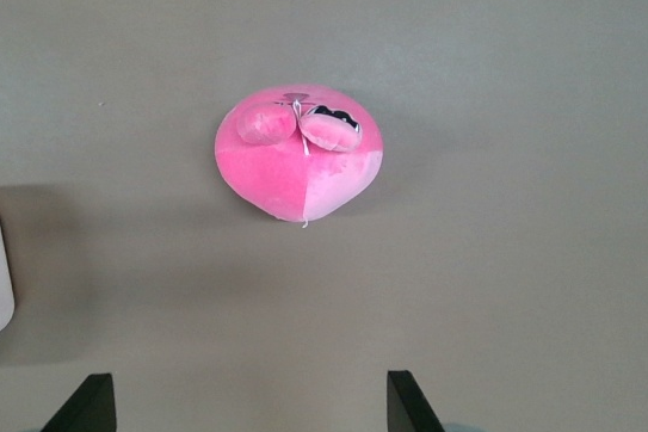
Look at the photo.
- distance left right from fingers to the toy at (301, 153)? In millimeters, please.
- 32 mm to the right
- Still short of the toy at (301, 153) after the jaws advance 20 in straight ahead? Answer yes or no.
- no
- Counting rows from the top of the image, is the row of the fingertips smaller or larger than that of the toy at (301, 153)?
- larger
